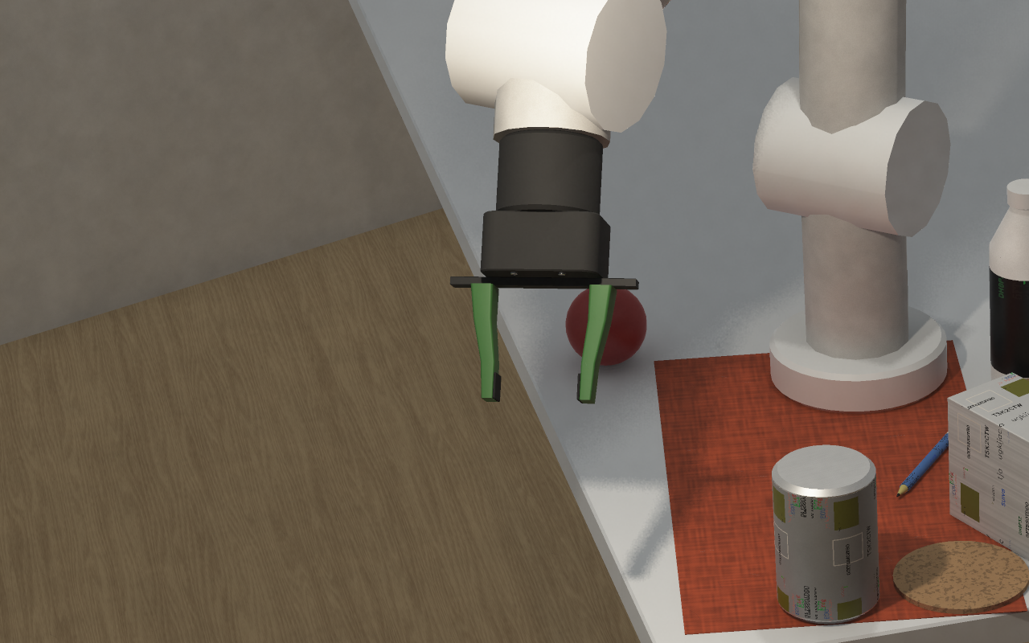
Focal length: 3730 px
Query: Need depth of the can at [826, 534] from the camera. Give it in meters. Just the number.
Result: 2.63
Query: Need depth of the spot at [231, 51] from the camera. Give it in meters. Just the number.
Result: 5.31
Query: Need depth of the pen at [924, 465] from the camera. Give it in meters. Just the number.
Result: 2.85
Query: Need depth of the coaster at [961, 577] from the camera. Give it in meters. Just the number.
Result: 2.71
